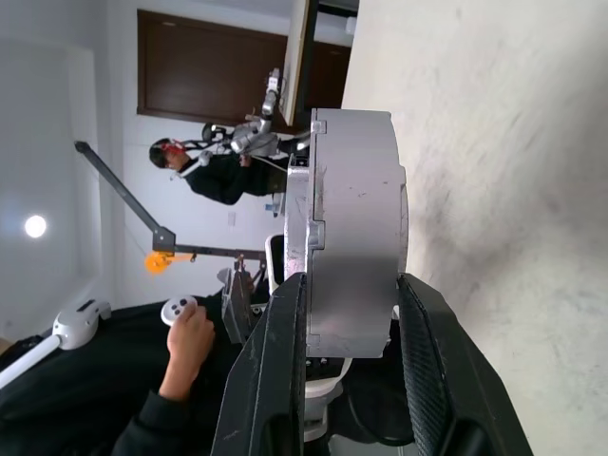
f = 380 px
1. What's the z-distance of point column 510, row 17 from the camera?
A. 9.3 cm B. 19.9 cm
B
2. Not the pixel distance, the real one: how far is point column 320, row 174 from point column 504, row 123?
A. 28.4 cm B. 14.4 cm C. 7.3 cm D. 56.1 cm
B
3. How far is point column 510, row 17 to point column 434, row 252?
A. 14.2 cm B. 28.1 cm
A
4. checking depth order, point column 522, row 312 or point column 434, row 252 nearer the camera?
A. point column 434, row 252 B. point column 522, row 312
B
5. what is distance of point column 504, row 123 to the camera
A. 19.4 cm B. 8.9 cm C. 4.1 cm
A
